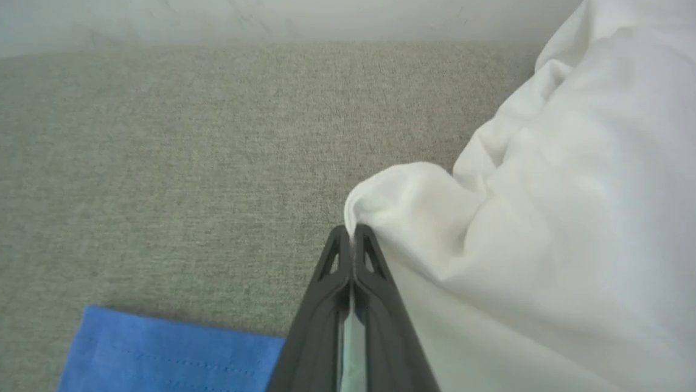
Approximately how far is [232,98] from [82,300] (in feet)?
0.417

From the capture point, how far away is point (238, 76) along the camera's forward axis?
0.201 m

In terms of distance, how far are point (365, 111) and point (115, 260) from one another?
148 mm

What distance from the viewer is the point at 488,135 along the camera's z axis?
0.147 metres

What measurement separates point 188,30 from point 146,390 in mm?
358

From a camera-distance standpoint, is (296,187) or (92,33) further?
(92,33)

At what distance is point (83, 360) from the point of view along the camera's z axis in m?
0.117

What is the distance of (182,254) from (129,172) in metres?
0.061

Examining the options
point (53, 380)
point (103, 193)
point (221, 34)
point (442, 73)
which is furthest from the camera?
point (221, 34)

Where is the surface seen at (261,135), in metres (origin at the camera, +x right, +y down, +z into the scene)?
(-0.049, -0.034, 0.174)

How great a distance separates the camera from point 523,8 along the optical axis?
27.7cm

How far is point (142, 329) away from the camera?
0.120m

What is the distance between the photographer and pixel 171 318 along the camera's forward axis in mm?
128

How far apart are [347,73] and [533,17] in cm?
22.4

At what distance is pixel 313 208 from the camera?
150mm

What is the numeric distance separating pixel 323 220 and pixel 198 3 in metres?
0.299

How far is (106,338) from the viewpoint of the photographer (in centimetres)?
12.0

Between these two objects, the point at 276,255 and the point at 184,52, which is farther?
the point at 184,52

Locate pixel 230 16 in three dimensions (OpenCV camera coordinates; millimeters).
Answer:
(-125, -190, 319)

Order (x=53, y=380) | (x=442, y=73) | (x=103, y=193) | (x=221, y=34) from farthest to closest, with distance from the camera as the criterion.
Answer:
1. (x=221, y=34)
2. (x=442, y=73)
3. (x=103, y=193)
4. (x=53, y=380)

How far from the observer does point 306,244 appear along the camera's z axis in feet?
0.462

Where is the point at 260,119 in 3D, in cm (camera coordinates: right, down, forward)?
(-5.1, -4.5, 18.0)

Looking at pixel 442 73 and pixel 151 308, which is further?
pixel 442 73
